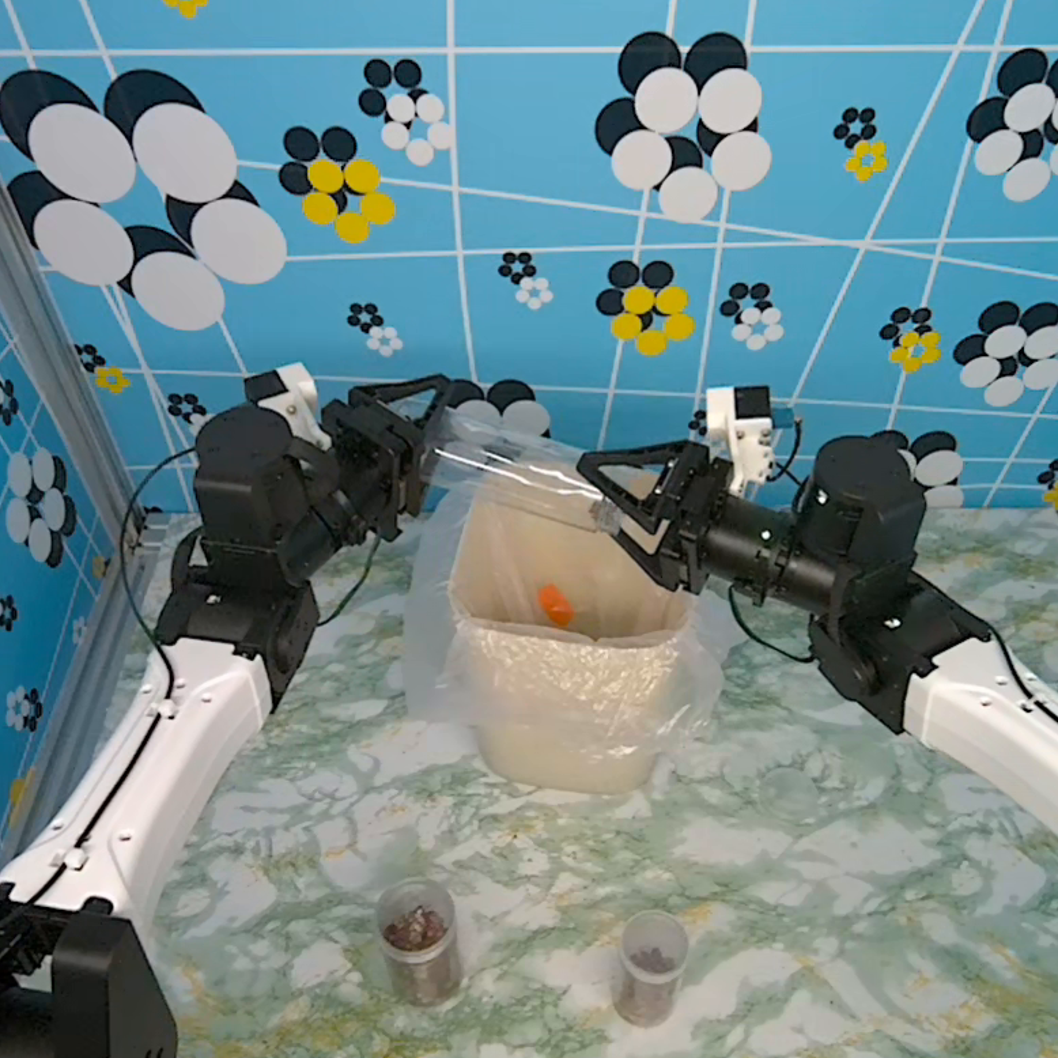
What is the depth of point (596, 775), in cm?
100.2
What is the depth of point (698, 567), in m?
0.691
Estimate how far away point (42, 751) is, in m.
1.086
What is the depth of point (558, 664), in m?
0.776
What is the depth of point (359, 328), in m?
1.070
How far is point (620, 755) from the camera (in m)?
0.795
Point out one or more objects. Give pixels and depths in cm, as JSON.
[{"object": "middle small tea jar", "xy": [652, 967], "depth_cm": 77.0}, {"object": "left clear tea jar", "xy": [418, 915], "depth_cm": 84.3}]
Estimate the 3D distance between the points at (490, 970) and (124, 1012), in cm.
48.6
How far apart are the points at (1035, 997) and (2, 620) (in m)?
1.033
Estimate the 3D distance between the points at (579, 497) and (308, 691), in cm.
49.6
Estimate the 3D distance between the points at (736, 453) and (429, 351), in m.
0.505
